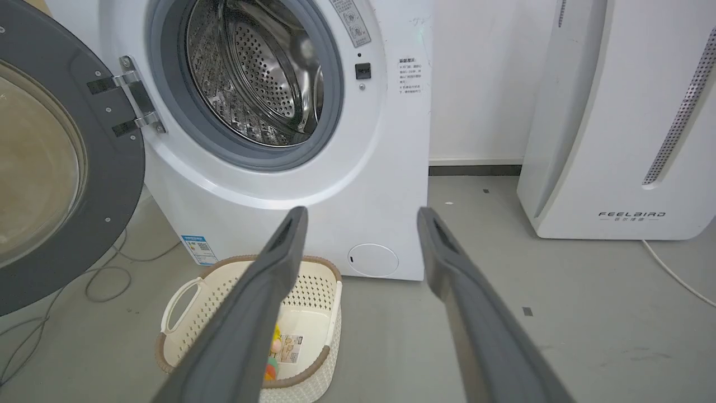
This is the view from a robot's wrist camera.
Is the spot at 138,45 at less than 70 centimeters from the camera?
Answer: yep
Would you say the spot at 402,263 or the spot at 511,145 is farther from the camera?
Answer: the spot at 511,145
As seen in the photo, which lies farther from the camera: the spot at 84,300 or the spot at 114,173?
Answer: the spot at 84,300
Quick one: depth of the spot at 427,27? (Unit: centimetres)
Answer: 34.0 centimeters
Say whether the spot at 68,257 is located less than 22 centimeters from the camera that shot this.
Answer: nope
Distance, the spot at 402,263 to the spot at 511,145? (Unit: centimetres)
Answer: 60.6 centimeters
What's the length of the vector from the spot at 114,173 to the spot at 68,257? (Unit: centimetres)
Answer: 15.5 centimeters
